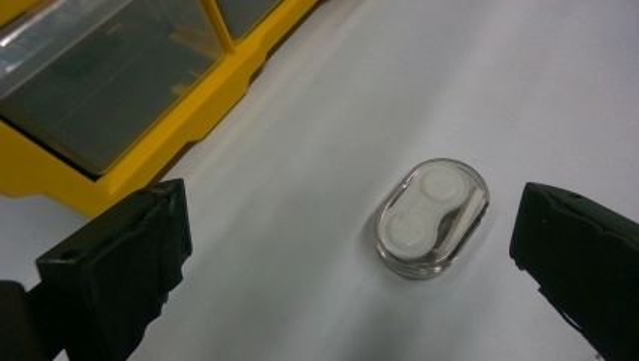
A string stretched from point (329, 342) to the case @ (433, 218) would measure 7.5 centimetres.
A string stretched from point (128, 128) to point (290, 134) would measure 9.5 centimetres.
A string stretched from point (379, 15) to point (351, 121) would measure 11.1 centimetres.
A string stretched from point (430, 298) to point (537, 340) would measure 4.6 centimetres.
